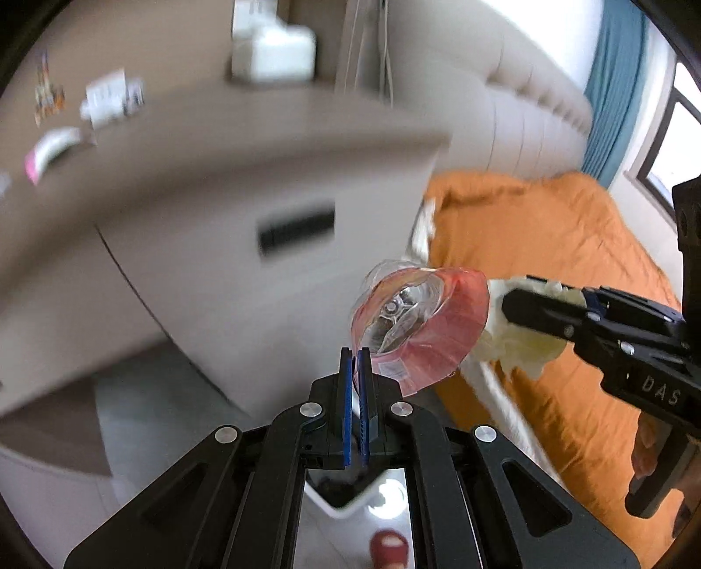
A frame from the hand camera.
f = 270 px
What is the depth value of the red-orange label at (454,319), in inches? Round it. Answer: I'd say 5 in.
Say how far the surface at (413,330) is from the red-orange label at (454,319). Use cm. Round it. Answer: Roughly 2 cm in a straight line.
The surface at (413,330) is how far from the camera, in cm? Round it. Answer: It's roughly 13 cm from the lens.
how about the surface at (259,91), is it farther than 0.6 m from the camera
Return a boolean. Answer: False
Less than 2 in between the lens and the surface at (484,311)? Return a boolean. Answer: False
